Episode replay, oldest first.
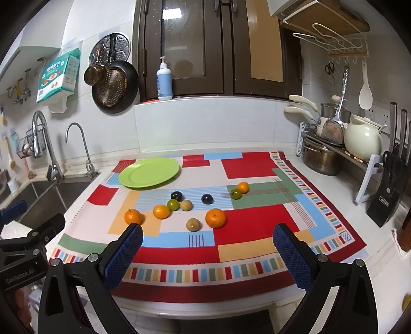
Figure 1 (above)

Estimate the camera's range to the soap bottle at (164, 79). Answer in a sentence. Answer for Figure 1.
Judging by eye, the soap bottle at (164, 79) is 0.499m from the camera.

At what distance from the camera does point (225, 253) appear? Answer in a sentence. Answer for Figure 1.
Measured from the camera, point (225, 253) is 0.257m away.

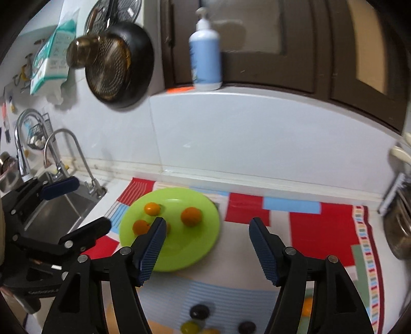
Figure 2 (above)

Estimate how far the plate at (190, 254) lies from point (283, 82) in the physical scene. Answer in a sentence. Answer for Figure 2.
The distance of point (283, 82) from the plate at (190, 254) is about 0.395m.

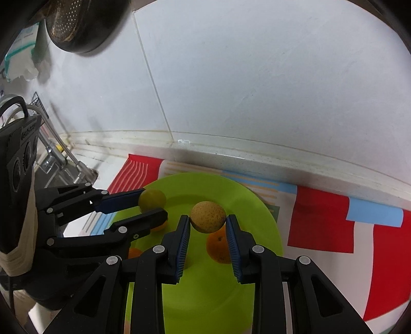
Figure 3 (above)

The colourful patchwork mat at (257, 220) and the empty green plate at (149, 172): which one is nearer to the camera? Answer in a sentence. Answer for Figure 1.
Checking the colourful patchwork mat at (257, 220) against the empty green plate at (149, 172), the one with less depth is the colourful patchwork mat.

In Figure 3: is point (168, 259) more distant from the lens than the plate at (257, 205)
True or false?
false

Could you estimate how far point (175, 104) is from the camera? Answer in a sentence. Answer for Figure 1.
The camera sees point (175, 104) at a depth of 0.549m.

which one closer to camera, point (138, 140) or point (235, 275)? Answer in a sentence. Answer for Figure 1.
Comparing point (138, 140) with point (235, 275), the nearer to the camera is point (235, 275).

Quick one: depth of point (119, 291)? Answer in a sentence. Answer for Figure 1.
Measured from the camera, point (119, 291) is 0.173m away.

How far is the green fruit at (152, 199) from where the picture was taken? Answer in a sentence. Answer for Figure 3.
The camera sees the green fruit at (152, 199) at a depth of 0.146m.

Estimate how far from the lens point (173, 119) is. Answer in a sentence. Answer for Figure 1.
The range from the camera to point (173, 119) is 0.576m.

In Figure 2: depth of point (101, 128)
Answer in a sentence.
The distance from the camera to point (101, 128) is 0.388m.

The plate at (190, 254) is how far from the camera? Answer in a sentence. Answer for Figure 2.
In camera coordinates, the plate at (190, 254) has a depth of 0.258m.

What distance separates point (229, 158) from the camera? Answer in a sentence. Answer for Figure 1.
From the lens, point (229, 158) is about 0.623m away.

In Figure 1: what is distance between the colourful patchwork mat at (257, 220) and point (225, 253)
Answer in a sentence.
Measured point to point, the colourful patchwork mat at (257, 220) and point (225, 253) are 0.111m apart.

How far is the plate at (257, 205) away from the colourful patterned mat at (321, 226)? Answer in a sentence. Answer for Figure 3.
As the crow flies, the plate at (257, 205) to the colourful patterned mat at (321, 226) is 0.091m.

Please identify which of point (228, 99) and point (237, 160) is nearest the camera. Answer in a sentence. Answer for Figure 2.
Of point (228, 99) and point (237, 160), the one in front from the camera's view is point (228, 99).

